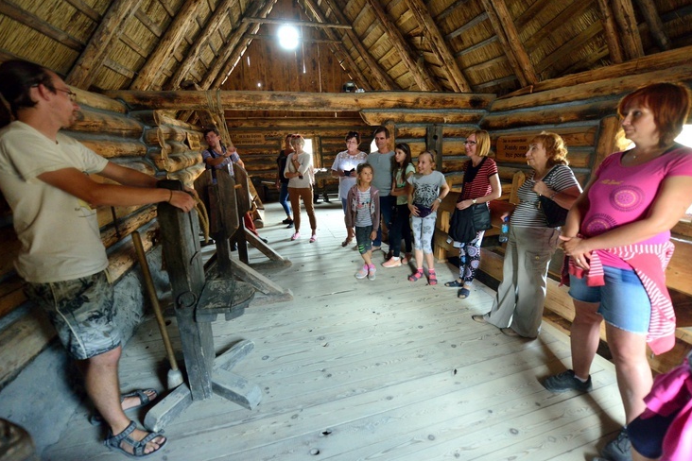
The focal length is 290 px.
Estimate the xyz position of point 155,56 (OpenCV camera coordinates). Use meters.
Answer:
(-2.99, -2.74, 4.52)

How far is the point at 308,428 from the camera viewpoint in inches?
79.0

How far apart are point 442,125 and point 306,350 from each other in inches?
222

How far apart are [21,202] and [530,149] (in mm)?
3405

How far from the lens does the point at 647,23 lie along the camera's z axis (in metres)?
3.60

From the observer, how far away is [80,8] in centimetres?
297

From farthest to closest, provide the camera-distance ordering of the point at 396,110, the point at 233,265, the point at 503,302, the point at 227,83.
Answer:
the point at 227,83 > the point at 396,110 > the point at 233,265 > the point at 503,302

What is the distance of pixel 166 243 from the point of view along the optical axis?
1.93 meters

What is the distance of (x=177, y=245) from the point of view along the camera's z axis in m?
1.93

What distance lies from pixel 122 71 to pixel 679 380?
20.7ft

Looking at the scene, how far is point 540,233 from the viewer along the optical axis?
2496 mm

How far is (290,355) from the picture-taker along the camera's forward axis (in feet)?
8.95

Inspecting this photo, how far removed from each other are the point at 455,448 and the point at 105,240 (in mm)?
3648

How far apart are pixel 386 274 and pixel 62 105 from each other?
12.4 feet

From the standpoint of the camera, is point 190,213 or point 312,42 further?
point 312,42

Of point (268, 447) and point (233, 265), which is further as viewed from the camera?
point (233, 265)

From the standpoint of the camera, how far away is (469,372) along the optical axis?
247 centimetres

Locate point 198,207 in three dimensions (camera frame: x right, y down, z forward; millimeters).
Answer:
(-1124, -177, 2196)

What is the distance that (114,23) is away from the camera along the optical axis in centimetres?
330

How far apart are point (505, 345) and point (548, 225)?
1.21 m

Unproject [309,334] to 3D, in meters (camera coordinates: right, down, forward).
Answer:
(-0.38, 1.09, 3.04)

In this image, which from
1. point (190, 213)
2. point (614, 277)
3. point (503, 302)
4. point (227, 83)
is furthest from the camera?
point (227, 83)

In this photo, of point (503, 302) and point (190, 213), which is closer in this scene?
point (190, 213)
